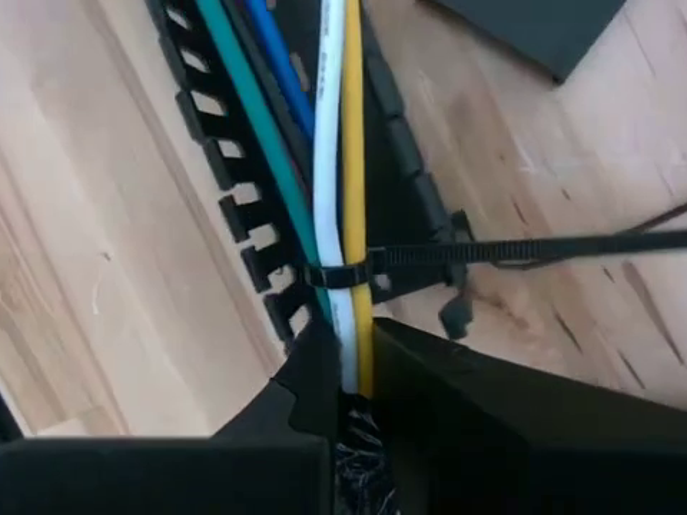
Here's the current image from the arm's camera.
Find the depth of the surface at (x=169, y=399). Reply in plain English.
18.9 centimeters or so.
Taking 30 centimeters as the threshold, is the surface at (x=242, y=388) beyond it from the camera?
no
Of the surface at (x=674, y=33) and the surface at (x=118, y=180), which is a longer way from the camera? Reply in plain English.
It would be the surface at (x=118, y=180).
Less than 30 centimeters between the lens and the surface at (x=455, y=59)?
yes
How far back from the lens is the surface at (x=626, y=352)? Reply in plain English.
Looks like 14.8 centimeters.
